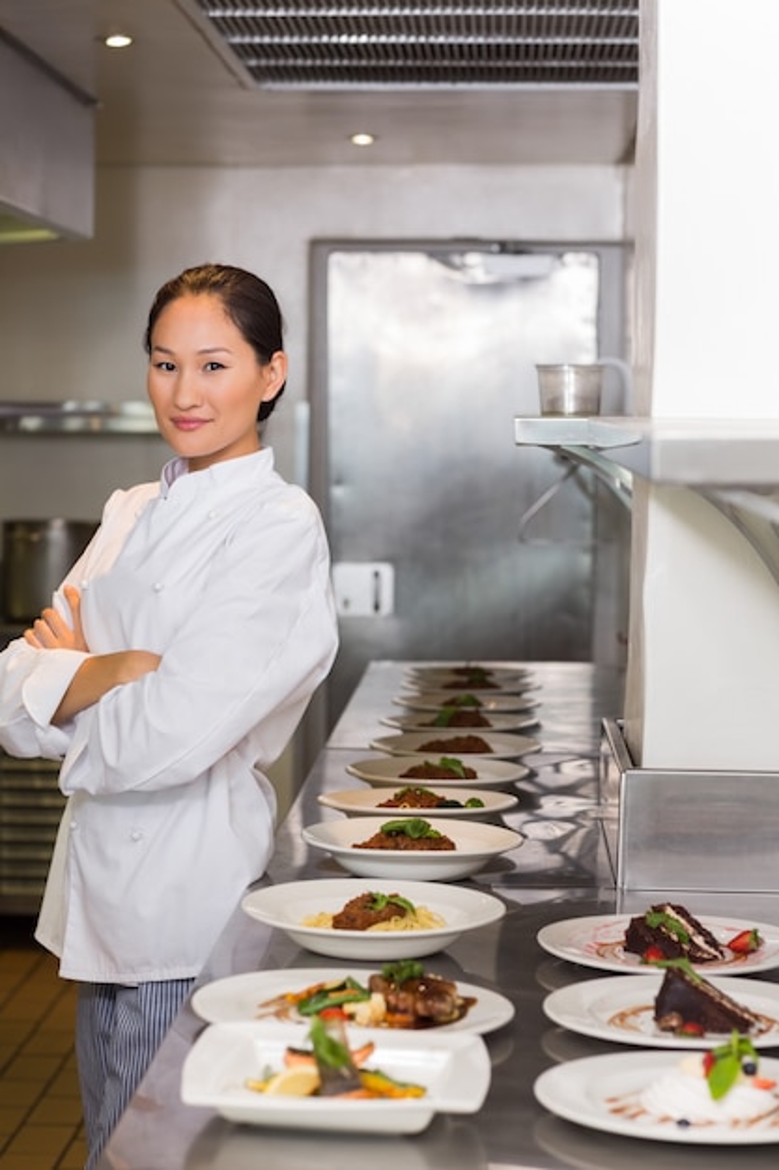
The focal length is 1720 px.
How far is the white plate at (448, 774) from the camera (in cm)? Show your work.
Endpoints: (347, 770), (529, 773)
Actual size ≈ 33.9 cm
Size in pixels = √((529 - 347)² + (773 - 770)²) = 182 px
Distance from the camera = focal length · actual size / size in pixels = 1720 · 33.9 / 182 = 320.4 cm
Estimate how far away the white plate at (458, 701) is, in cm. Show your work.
Endpoints: (395, 700), (536, 702)
Actual size ≈ 34.6 cm
Size in pixels = √((536 - 395)² + (702 - 700)²) = 141 px
Distance from the camera = focal length · actual size / size in pixels = 1720 · 34.6 / 141 = 422.1 cm
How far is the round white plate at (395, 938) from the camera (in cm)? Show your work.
Endpoints: (242, 901), (502, 916)
Actual size ≈ 32.3 cm
Size in pixels = √((502 - 242)² + (916 - 901)²) = 260 px
Distance from the camera = focal length · actual size / size in pixels = 1720 · 32.3 / 260 = 213.7 cm
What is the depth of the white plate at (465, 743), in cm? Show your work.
Endpoints: (372, 740), (540, 747)
Actual size ≈ 34.3 cm
Size in pixels = √((540 - 372)² + (747 - 740)²) = 168 px
Distance from the camera = focal length · actual size / size in pixels = 1720 · 34.3 / 168 = 351.2 cm
